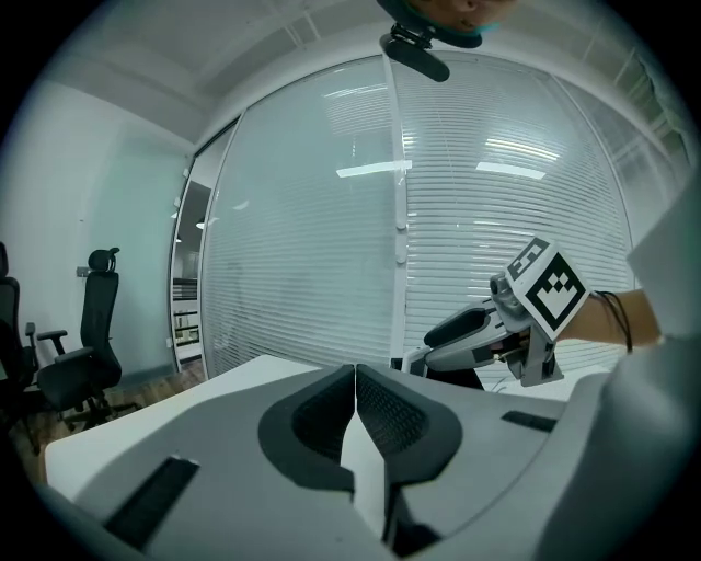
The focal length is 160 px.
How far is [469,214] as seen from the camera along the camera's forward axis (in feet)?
1.359

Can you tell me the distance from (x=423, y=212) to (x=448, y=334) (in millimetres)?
379

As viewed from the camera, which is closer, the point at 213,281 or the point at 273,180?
the point at 273,180

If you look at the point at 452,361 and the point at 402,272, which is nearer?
the point at 452,361

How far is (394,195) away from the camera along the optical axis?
47.2 centimetres

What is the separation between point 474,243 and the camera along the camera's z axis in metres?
0.411

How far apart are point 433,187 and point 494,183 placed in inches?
8.29

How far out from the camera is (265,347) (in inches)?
24.63

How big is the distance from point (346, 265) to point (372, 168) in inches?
13.67

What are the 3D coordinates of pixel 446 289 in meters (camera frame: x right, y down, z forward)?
(0.263, 0.022, 0.435)

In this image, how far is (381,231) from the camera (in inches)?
19.15

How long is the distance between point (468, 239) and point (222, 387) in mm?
763

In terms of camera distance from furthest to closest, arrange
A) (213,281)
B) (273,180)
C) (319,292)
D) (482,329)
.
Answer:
1. (213,281)
2. (273,180)
3. (319,292)
4. (482,329)

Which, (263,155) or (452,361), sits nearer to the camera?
(452,361)

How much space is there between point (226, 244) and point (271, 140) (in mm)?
595

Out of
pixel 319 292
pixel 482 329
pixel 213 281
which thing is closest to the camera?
pixel 482 329

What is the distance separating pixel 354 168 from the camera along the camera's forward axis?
51.6cm

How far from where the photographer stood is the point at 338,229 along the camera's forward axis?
20.82 inches

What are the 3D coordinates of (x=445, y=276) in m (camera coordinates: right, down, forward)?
(0.260, -0.015, 0.436)

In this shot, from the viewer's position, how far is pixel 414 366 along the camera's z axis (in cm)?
21.1

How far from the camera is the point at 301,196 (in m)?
0.578

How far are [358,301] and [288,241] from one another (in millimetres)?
348

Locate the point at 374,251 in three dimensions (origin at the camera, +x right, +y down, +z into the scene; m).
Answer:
(0.061, -0.092, 0.493)
